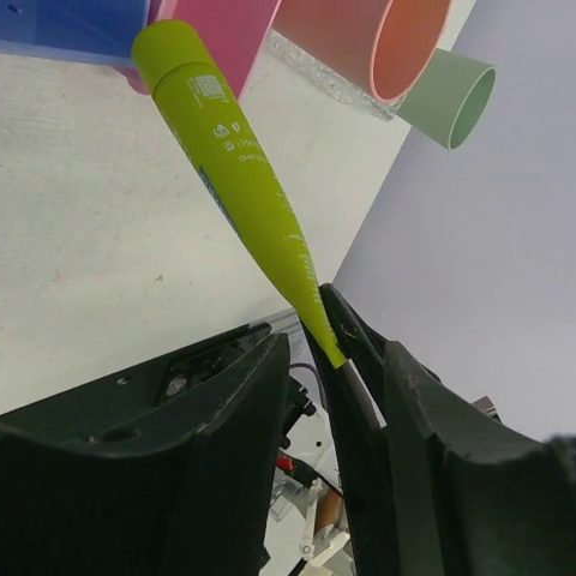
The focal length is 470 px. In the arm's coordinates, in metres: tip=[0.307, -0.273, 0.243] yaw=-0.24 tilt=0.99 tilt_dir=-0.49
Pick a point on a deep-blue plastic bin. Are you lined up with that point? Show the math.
Deep-blue plastic bin: at (53, 29)
Where the gripper would land if lowered straight down: left of the image
Offset right in the image ≈ 0.038 m
Offset up in the image ≈ 0.023 m
Image right, in the arm's axes = (cos(yaw), sin(yaw)) = (cos(-0.24), sin(-0.24)) = (0.971, -0.238)
Image up, in the arm's axes = (-sin(yaw), cos(yaw)) = (0.238, 0.971)
Move = offset right · image right + offset up · image up = 0.038 · (0.971, -0.238) + 0.023 · (0.238, 0.971) = (0.042, 0.013) m
New position = tip + move = (0.307, -0.273) + (0.042, 0.013) = (0.349, -0.260) m
Length of the move = √(0.042² + 0.013²) = 0.044 m
Lined up (within 0.02 m)? 0.044 ≥ 0.02, so no
